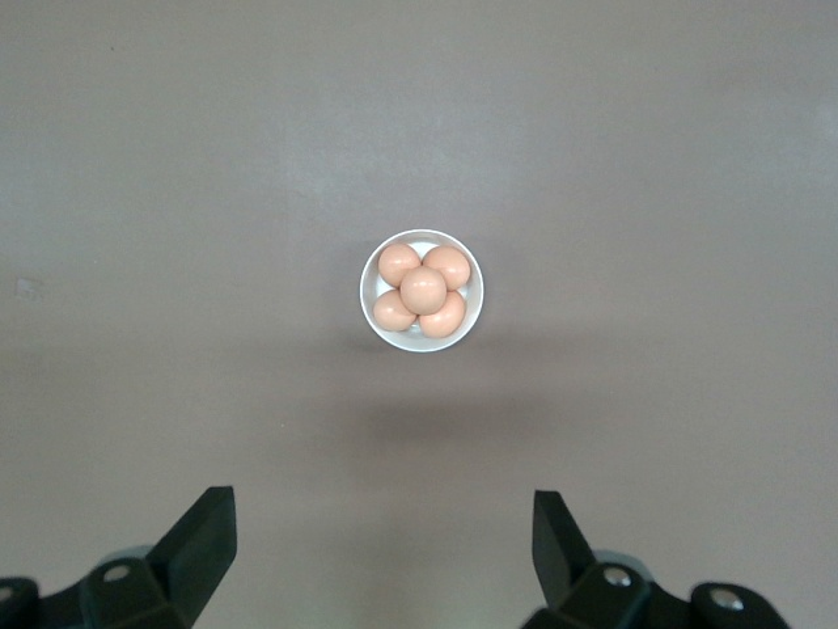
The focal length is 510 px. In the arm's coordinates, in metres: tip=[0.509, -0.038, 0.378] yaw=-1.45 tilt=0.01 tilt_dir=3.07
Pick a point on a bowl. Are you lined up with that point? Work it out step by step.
Bowl: at (369, 300)
Spot straight below the gripper: (408, 332)
Offset right in the picture ≈ -0.038 m
Offset up in the picture ≈ 0.033 m
Picture right, in the arm's axes = (cos(yaw), sin(yaw)) = (cos(-1.45), sin(-1.45)) = (0.121, -0.993)
Picture up, in the arm's axes = (-sin(yaw), cos(yaw)) = (0.993, 0.121)
Move = offset right × picture right + offset up × picture up = -0.038 × (0.121, -0.993) + 0.033 × (0.993, 0.121) = (0.028, 0.042) m
New position = tip + move = (0.509, -0.038) + (0.028, 0.042) = (0.537, 0.004) m
Distance to move = √(0.028² + 0.042²) = 0.050 m
Lined up (within 0.02 m)? 0.050 ≥ 0.02, so no
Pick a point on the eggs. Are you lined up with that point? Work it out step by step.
Eggs: at (422, 287)
Spot straight below the gripper: (408, 332)
Offset right in the picture ≈ 0.014 m
Offset up in the picture ≈ 0.047 m
Picture right, in the arm's axes = (cos(yaw), sin(yaw)) = (cos(-1.45), sin(-1.45)) = (0.121, -0.993)
Picture up, in the arm's axes = (-sin(yaw), cos(yaw)) = (0.993, 0.121)
Move = offset right × picture right + offset up × picture up = 0.014 × (0.121, -0.993) + 0.047 × (0.993, 0.121) = (0.048, -0.008) m
New position = tip + move = (0.509, -0.038) + (0.048, -0.008) = (0.557, -0.046) m
Distance to move = √(0.048² + (-0.008)²) = 0.049 m
Lined up (within 0.02 m)? 0.049 ≥ 0.02, so no
